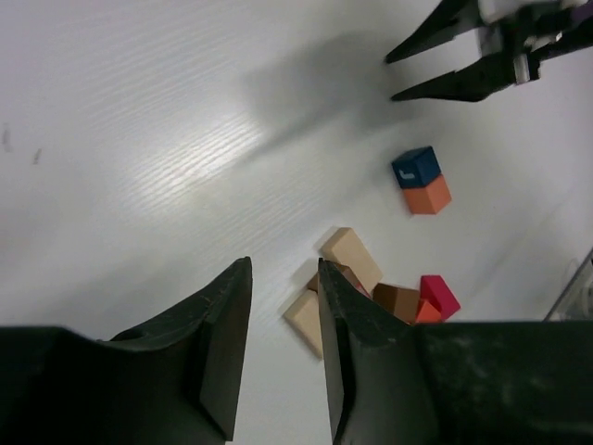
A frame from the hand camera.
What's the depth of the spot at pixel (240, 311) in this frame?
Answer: 4.7 inches
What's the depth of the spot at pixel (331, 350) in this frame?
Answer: 3.7 inches
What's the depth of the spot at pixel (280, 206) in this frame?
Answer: 11.5 inches
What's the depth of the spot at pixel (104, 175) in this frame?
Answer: 8.9 inches
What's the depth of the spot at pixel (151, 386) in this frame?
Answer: 2.1 inches
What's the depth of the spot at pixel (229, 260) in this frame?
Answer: 10.6 inches
